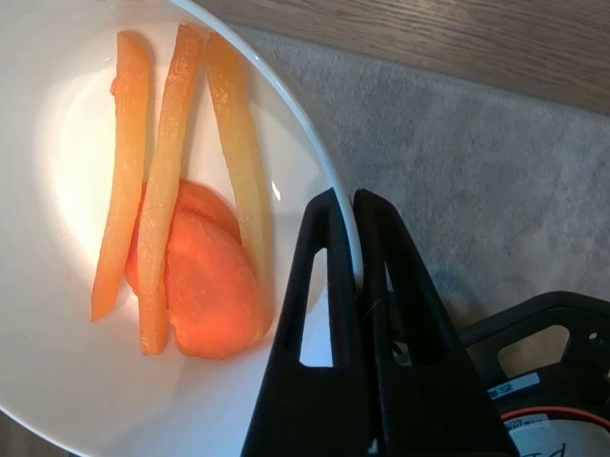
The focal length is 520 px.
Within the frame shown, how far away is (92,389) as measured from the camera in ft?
0.491

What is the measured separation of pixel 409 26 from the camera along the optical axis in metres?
0.685

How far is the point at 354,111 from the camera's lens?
28.63 inches

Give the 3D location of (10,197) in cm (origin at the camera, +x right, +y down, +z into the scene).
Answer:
(-8.4, -0.9, 14.9)

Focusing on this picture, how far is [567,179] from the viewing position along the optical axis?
2.313 feet

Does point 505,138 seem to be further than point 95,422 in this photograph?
Yes

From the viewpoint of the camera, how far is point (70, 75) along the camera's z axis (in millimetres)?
144

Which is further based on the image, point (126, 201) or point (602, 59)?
point (602, 59)

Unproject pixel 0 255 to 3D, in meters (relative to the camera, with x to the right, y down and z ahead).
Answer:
(-0.087, 0.008, 0.148)

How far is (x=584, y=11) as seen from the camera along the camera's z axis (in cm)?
64.6

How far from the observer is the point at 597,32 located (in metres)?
0.650

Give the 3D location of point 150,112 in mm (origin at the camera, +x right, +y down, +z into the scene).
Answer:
(-41, -31, 140)

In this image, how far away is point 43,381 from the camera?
14.5 cm

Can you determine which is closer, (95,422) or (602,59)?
(95,422)

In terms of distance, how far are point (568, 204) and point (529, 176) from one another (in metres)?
0.068

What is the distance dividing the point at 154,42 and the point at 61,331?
0.288 feet

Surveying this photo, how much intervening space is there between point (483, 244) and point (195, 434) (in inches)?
26.58

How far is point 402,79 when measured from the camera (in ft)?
2.314

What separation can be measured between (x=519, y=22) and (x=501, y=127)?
134mm

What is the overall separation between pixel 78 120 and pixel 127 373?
76mm

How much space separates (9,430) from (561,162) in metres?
1.065
